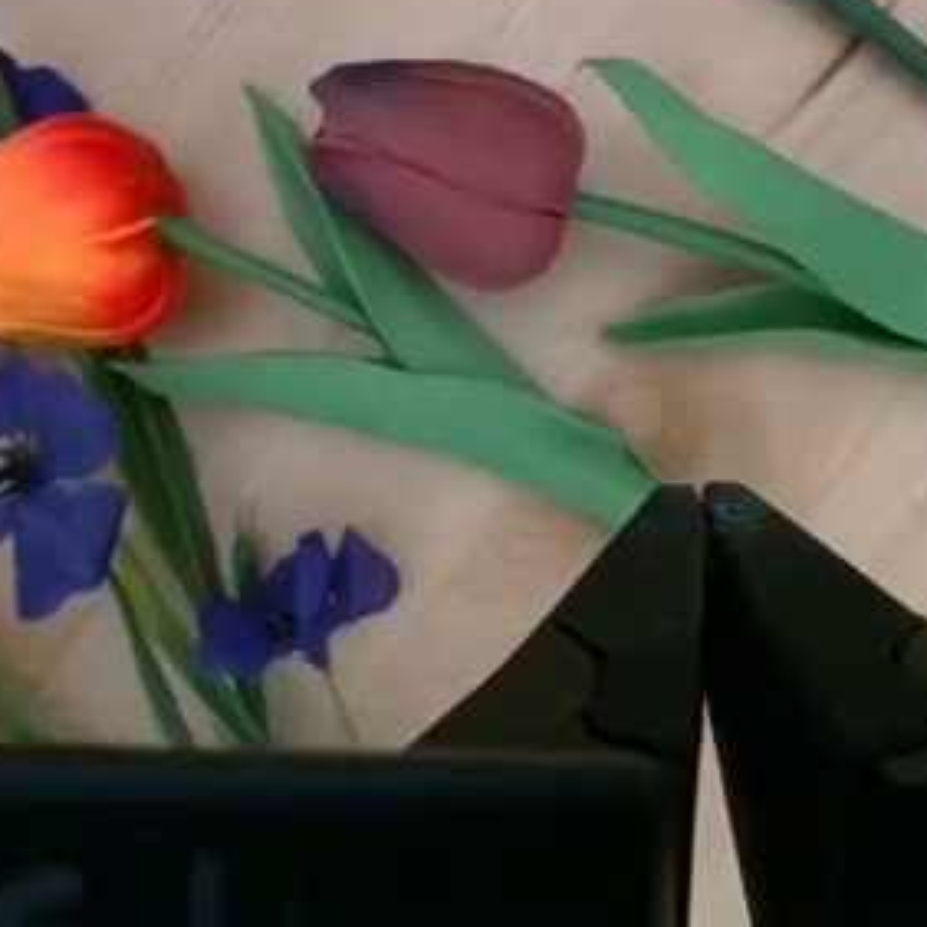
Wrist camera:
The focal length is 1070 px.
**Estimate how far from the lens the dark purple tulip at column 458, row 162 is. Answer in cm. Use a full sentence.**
The distance between the lens and the dark purple tulip at column 458, row 162 is 15.9 centimetres.

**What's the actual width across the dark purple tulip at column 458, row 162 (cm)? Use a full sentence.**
Width-wise, the dark purple tulip at column 458, row 162 comes in at 4.0 centimetres.

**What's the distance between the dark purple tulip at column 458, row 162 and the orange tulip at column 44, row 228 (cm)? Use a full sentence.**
The vector from the dark purple tulip at column 458, row 162 to the orange tulip at column 44, row 228 has a length of 6.2 centimetres.

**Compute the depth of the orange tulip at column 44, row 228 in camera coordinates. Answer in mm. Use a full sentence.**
The distance from the camera to the orange tulip at column 44, row 228 is 157 millimetres.

